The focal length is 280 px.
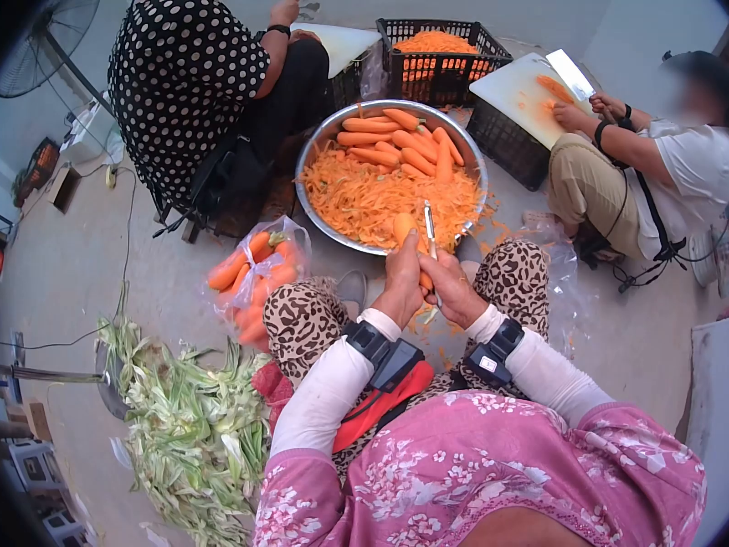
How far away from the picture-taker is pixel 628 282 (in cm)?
63.7

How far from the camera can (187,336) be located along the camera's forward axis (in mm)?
786

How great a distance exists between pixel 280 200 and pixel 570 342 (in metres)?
1.065

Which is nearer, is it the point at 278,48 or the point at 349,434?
the point at 349,434

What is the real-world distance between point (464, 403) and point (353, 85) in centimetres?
114.8

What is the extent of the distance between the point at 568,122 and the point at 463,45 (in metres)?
0.562

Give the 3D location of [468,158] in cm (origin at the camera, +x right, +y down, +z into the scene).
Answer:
(31.9, -35.9, 77.5)

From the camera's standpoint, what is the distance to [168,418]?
621 mm

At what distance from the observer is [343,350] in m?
0.338

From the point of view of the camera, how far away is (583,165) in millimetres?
471

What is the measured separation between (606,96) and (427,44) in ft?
2.282

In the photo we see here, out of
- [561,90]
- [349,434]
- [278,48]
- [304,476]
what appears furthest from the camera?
[561,90]

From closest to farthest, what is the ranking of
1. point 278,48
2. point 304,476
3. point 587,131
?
point 304,476, point 278,48, point 587,131

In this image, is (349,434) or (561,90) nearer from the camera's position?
(349,434)

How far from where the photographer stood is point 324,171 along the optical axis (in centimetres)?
77.4

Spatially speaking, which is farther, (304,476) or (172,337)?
(172,337)

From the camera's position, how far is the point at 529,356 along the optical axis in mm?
316

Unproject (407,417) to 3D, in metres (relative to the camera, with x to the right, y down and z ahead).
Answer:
(0.051, 0.183, 0.318)

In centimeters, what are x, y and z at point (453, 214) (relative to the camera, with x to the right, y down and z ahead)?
(23.2, -15.4, 69.5)

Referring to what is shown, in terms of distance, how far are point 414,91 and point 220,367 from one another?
1184 millimetres

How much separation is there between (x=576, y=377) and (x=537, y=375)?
2.35 inches

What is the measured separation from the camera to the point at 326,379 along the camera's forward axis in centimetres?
31.9

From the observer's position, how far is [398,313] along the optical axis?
360 millimetres
